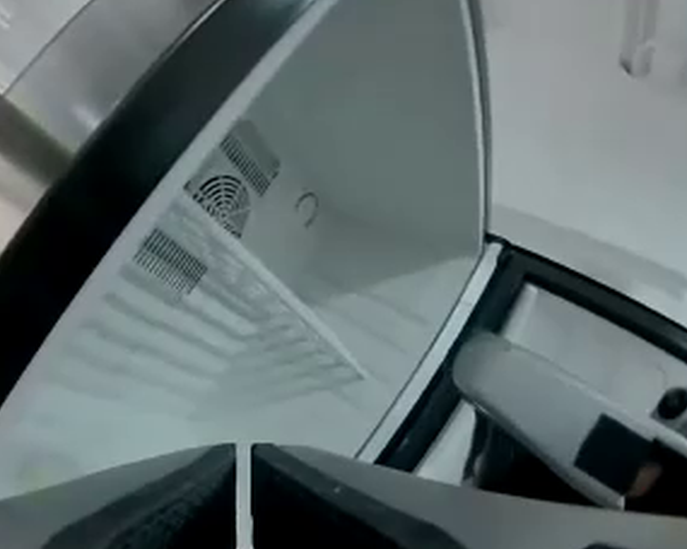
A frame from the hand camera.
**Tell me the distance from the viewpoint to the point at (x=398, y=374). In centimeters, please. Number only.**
46.2

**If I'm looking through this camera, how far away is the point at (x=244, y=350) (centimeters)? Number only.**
52.8

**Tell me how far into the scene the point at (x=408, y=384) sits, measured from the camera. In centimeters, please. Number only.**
45.3

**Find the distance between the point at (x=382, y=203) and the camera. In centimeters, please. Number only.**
49.7

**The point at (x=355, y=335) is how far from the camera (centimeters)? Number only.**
49.7

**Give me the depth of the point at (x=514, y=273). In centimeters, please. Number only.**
47.4

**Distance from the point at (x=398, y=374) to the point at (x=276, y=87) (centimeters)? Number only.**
36.9

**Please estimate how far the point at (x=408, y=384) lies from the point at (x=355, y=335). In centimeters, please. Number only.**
9.4

